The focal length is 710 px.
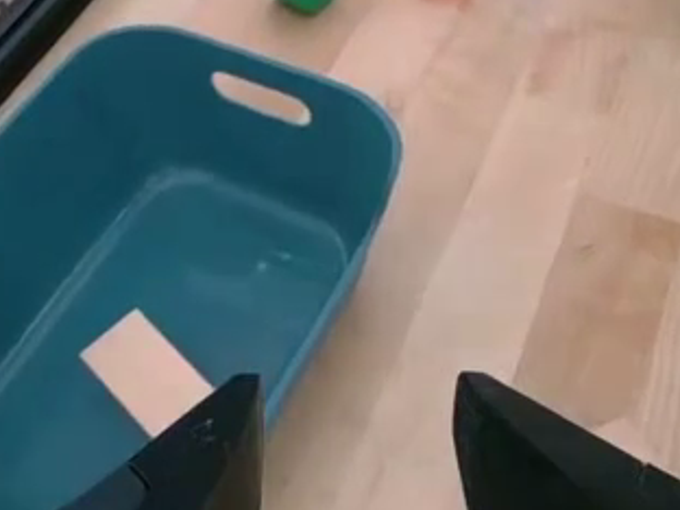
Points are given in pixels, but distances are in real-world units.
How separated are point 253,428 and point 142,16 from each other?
0.384 meters

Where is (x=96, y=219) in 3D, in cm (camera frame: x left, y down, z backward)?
(11.3, -1.7, -32.2)

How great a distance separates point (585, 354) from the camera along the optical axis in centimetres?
29.4

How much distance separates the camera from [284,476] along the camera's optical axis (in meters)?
0.269

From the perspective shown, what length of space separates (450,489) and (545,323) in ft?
0.271

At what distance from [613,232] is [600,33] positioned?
5.09 inches

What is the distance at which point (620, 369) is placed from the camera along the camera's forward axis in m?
0.290

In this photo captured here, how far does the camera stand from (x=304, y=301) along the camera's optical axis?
31.0 cm

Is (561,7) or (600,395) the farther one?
(561,7)

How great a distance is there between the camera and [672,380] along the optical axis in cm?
28.7

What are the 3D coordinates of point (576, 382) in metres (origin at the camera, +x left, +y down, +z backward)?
(-0.094, 0.052, -0.287)

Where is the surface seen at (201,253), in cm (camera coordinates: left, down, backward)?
(6.4, 0.0, -32.4)

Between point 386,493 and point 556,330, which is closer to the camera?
point 386,493

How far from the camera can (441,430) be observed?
0.278 metres

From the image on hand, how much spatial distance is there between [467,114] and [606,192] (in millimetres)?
78

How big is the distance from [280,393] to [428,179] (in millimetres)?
151

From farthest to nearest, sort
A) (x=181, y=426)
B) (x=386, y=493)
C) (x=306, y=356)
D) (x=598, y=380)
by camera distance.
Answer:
(x=598, y=380) → (x=386, y=493) → (x=306, y=356) → (x=181, y=426)

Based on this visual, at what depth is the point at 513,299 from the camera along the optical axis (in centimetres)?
30.9

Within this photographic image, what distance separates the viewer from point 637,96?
1.209 ft

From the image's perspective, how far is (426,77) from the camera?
38.2 cm

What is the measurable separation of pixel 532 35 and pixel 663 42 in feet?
0.219

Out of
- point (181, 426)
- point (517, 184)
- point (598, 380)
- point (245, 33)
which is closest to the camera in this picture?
point (181, 426)

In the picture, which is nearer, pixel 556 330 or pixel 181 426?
pixel 181 426
